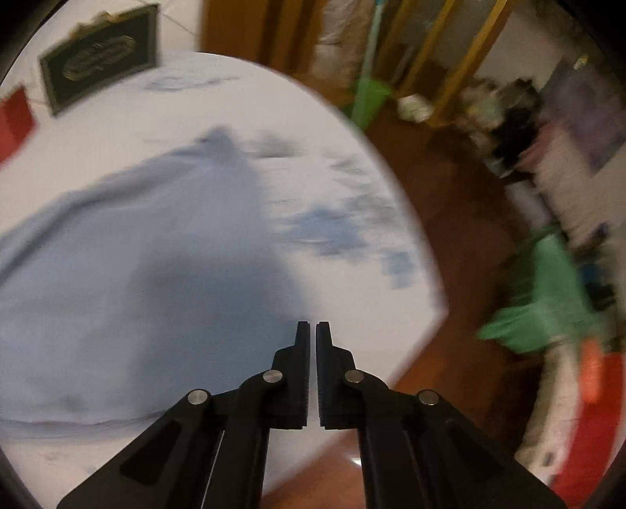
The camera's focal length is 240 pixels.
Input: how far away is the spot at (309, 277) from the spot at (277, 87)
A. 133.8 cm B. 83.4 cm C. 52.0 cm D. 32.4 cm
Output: D
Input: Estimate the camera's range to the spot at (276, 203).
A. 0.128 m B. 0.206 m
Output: B
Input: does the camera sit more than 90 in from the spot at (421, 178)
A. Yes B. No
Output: B
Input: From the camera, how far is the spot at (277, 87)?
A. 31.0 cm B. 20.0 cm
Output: A
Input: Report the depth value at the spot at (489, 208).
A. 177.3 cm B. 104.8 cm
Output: A
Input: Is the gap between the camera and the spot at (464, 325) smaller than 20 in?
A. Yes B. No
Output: B
